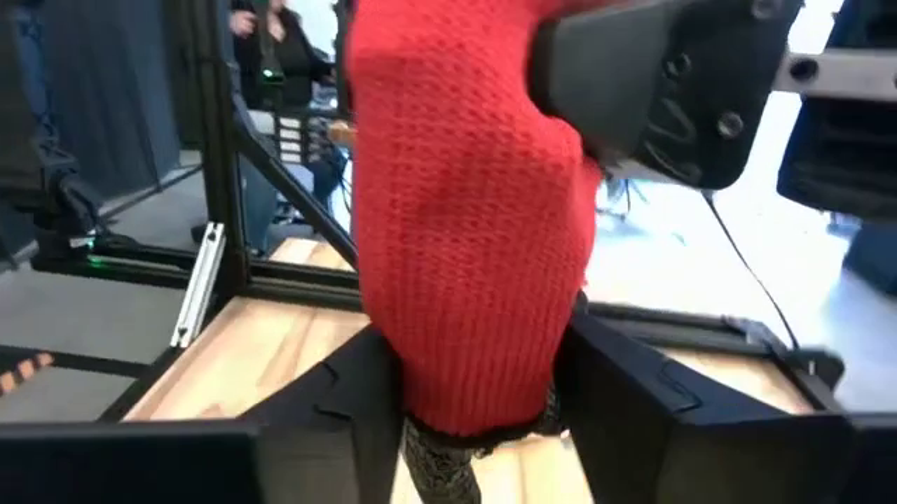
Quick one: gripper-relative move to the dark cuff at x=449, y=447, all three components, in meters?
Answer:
Left by 0.010m / down by 0.014m / back by 0.025m.
